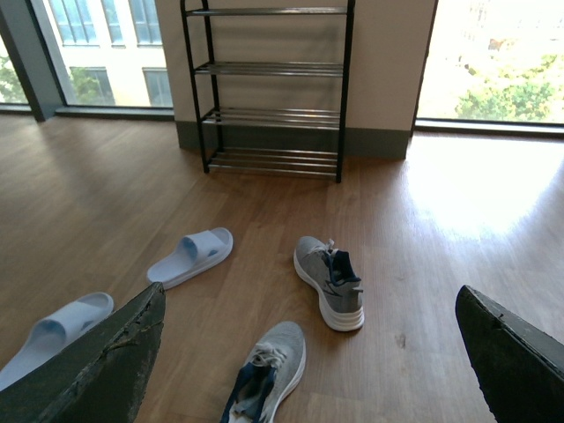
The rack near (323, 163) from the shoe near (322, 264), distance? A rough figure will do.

They're about 74cm apart.

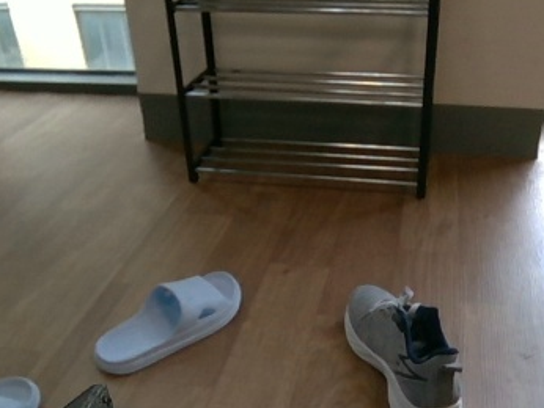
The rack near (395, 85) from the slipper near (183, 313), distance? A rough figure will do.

They're about 76cm apart.

